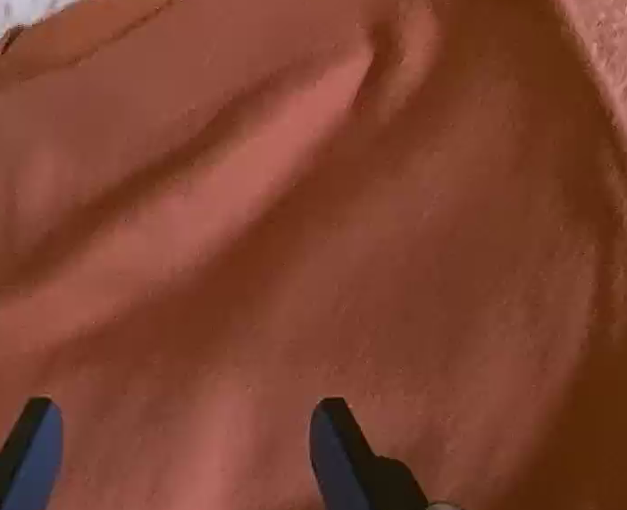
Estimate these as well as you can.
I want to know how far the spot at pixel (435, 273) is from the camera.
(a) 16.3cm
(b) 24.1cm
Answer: (a)
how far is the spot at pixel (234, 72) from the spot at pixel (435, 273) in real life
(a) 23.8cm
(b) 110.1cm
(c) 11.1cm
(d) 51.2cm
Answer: (c)
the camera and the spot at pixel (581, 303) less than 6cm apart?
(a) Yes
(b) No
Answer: (b)
